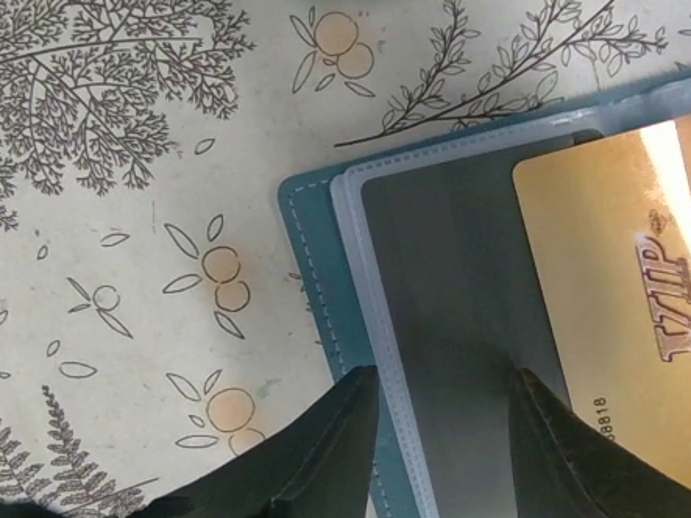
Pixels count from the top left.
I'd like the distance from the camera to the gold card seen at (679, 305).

Approximately 5.3 inches.

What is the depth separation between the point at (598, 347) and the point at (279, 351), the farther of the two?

Approximately 1.1 inches.

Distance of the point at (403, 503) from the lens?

Approximately 6.3 inches.

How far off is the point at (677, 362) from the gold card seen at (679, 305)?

Approximately 0.5 inches.

